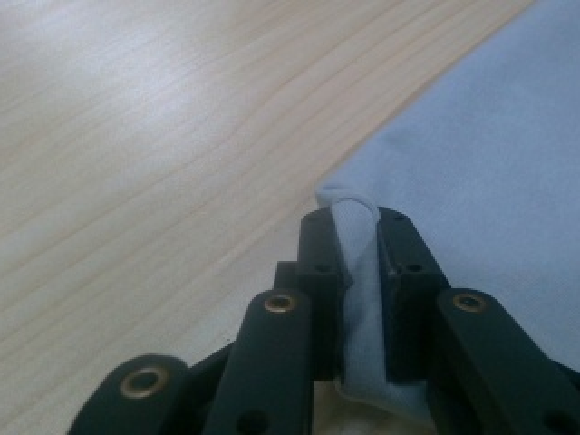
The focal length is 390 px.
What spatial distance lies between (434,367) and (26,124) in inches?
6.21

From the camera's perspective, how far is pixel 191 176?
0.134 meters

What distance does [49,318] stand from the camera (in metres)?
0.109

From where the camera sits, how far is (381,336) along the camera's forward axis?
0.259ft

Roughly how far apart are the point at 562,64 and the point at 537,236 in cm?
10.2

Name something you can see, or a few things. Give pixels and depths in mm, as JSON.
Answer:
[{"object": "cloth", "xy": [566, 182], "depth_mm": 110}]

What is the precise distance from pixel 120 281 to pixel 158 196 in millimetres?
30

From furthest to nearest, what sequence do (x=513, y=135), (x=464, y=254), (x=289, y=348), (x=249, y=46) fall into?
(x=249, y=46)
(x=513, y=135)
(x=464, y=254)
(x=289, y=348)

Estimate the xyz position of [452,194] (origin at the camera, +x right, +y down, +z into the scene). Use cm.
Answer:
(4.5, -0.6, 10.7)

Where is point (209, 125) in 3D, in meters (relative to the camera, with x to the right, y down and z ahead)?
(-0.029, -0.033, 0.146)

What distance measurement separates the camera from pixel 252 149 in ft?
0.458

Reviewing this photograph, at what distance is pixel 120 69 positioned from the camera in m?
0.165

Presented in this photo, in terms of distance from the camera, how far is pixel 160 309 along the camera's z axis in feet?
0.358

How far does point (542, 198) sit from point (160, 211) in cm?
11.3

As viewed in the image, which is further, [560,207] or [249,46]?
[249,46]

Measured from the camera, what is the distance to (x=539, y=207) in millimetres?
103

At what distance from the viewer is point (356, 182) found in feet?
0.356

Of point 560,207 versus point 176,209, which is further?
point 176,209
